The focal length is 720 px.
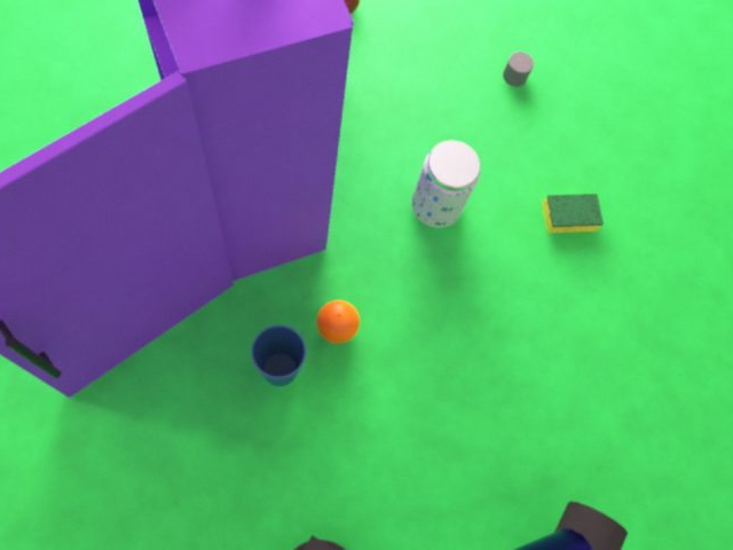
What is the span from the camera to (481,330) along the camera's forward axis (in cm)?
119.2

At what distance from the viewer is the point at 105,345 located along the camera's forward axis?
1.019 metres

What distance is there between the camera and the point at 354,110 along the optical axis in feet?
4.304

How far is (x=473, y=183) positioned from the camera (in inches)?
44.52

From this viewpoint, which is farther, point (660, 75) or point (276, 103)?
point (660, 75)

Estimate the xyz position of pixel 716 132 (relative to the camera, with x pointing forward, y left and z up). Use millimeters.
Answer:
(1372, -662, 270)

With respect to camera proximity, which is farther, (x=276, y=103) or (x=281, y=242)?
(x=281, y=242)

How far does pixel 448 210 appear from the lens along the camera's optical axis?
117.6 centimetres

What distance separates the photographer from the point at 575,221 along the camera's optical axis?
124.2cm

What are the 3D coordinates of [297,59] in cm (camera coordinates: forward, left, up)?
(69.7, 6.7, 20.8)

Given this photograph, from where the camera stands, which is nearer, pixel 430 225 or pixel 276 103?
pixel 276 103

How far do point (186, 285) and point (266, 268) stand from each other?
0.176 m

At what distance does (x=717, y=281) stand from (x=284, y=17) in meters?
0.937

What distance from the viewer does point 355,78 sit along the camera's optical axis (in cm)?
133.5

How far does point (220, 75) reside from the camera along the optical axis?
673 millimetres

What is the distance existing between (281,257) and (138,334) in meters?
0.251

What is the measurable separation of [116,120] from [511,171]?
2.708 feet
